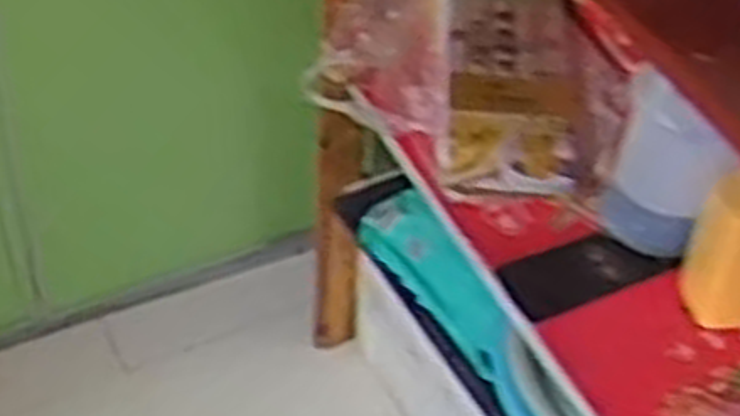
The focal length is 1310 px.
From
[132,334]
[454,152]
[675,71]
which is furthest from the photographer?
[132,334]

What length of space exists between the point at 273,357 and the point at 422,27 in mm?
597

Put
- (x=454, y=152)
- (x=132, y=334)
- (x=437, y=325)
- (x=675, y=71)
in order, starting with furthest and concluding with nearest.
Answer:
(x=132, y=334) → (x=437, y=325) → (x=454, y=152) → (x=675, y=71)

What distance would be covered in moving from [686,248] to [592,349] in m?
0.120

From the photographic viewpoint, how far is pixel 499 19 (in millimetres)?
1252

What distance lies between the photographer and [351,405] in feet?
5.657

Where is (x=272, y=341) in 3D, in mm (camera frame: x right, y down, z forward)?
(-127, 173, 1724)

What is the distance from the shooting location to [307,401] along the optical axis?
1.725m

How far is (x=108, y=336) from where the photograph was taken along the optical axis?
1704 millimetres

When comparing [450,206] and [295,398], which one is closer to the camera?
[450,206]

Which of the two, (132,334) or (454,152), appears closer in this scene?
(454,152)

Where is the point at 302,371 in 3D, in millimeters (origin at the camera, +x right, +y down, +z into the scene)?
(-88, 214, 1729)

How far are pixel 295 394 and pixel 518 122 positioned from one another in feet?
2.238

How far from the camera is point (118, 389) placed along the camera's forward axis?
1.702 m

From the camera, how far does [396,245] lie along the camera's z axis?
1368 mm

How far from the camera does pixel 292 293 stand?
1.716 meters

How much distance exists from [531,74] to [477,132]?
96 millimetres

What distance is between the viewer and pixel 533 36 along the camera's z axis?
1235 mm

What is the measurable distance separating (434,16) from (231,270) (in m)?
0.554

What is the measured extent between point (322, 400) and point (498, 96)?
65.0cm

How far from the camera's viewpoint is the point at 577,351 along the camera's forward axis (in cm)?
107.7

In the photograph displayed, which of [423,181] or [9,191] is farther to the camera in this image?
[9,191]

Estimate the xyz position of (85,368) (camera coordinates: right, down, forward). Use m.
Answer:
(-0.362, 0.204, 1.696)
